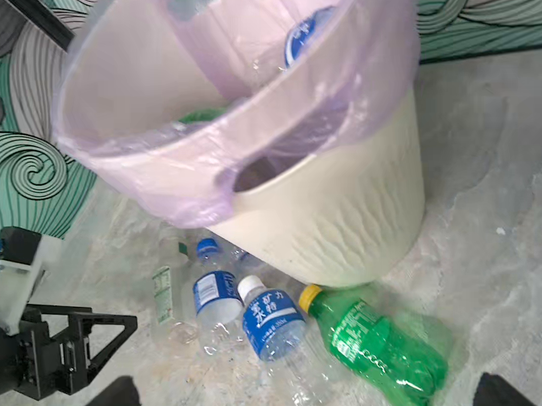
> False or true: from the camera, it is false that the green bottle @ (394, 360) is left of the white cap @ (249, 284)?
true
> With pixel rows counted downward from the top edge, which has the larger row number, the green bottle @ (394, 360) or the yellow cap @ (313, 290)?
the green bottle
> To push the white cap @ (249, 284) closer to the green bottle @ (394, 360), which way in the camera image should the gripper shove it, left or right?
right
